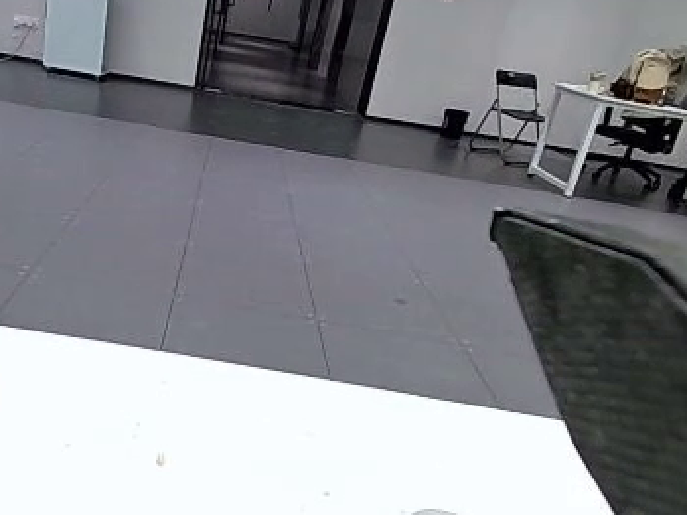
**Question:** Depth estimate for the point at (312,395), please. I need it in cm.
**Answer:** 43.9 centimetres

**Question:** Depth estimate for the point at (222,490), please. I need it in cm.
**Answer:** 34.1 centimetres

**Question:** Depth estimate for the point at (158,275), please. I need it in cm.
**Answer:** 174.8 centimetres

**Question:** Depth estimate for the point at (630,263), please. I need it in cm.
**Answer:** 7.9 centimetres

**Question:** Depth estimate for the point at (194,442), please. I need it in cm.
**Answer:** 36.6 centimetres

